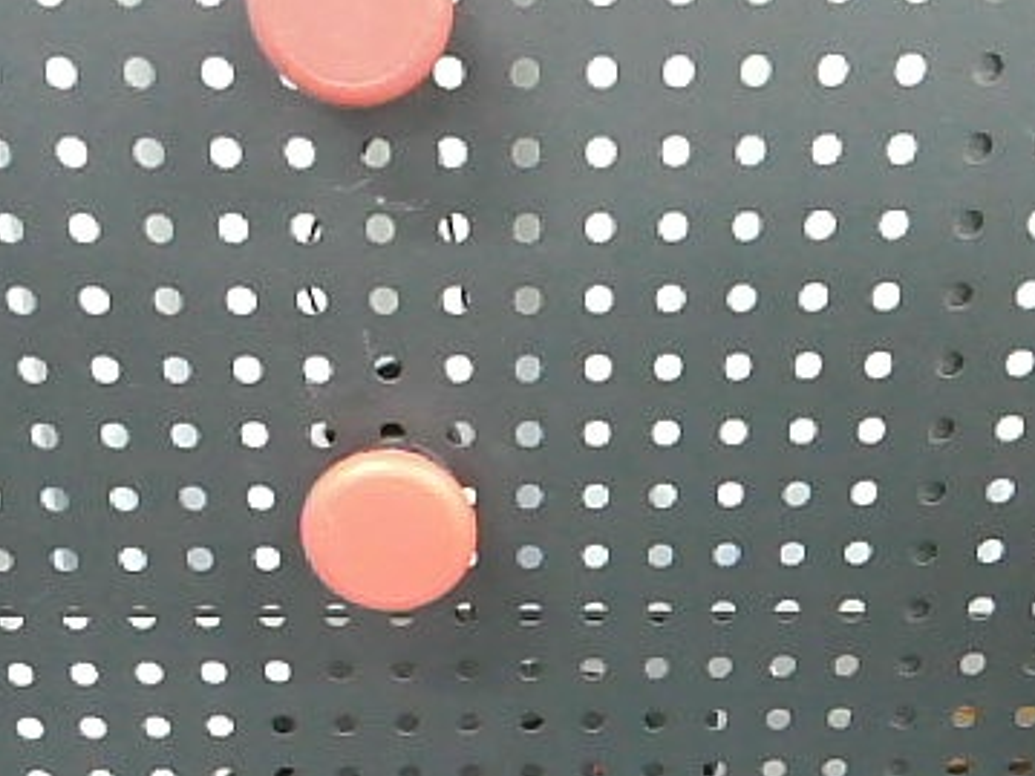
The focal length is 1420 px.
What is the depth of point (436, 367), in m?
0.320
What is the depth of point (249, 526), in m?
0.336
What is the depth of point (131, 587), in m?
0.342
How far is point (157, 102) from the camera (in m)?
0.295
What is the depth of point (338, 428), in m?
0.326
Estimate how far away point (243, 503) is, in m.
0.332
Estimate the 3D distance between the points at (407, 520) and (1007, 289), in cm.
14.2
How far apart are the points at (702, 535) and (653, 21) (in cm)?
11.5
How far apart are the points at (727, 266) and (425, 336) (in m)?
0.068
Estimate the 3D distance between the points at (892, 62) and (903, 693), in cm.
15.1
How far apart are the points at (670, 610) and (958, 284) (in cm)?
10.0
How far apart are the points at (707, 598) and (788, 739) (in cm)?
4.7
